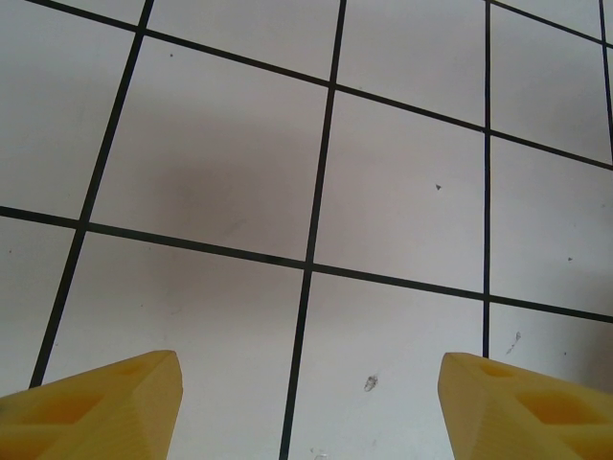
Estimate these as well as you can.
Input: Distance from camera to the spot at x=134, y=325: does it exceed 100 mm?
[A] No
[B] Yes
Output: [B] Yes
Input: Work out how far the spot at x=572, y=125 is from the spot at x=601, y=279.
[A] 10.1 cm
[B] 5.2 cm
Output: [A] 10.1 cm
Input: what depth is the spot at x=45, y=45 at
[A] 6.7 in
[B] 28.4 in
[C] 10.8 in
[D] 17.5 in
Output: [A] 6.7 in
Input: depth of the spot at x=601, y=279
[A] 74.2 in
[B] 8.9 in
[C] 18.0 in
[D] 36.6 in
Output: [B] 8.9 in
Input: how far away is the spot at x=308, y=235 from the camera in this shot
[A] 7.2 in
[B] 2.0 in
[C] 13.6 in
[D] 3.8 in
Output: [A] 7.2 in
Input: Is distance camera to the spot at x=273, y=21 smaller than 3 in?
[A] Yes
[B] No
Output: [B] No
